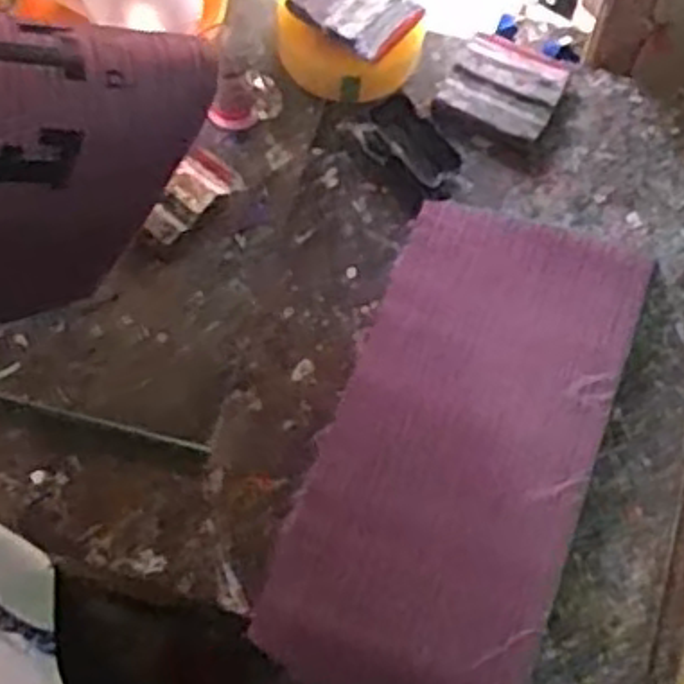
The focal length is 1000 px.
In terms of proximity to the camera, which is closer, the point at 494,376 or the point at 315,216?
the point at 494,376

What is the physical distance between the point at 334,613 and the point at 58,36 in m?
0.515

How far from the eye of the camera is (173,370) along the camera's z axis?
986 mm

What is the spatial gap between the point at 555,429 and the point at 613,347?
0.104 meters

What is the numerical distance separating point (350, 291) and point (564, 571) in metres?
0.331

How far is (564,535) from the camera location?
2.840 ft

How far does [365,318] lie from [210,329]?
0.154 meters

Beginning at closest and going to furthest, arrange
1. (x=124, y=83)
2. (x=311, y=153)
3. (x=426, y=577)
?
(x=124, y=83) < (x=426, y=577) < (x=311, y=153)

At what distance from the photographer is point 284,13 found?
1.052 meters

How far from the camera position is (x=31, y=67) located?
22.50 inches

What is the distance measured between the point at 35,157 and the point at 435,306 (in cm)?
48.4

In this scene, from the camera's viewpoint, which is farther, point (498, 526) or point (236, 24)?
point (236, 24)

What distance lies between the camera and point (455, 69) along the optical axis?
3.507 ft

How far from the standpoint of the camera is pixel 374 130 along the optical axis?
105.6 cm

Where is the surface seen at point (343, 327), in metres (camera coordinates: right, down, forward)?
(0.002, -0.015, 0.984)

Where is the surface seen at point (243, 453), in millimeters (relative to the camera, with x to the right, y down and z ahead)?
(-92, 103, 940)

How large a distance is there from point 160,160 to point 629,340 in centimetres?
52.5

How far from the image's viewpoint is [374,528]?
88.4 cm

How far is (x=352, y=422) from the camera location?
92.9 cm

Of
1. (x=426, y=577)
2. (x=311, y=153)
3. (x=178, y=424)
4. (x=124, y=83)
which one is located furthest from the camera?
(x=311, y=153)

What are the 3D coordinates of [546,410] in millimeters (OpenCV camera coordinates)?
(187, 62, 920)

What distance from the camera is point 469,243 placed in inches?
39.40

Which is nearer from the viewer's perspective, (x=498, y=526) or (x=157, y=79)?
(x=157, y=79)
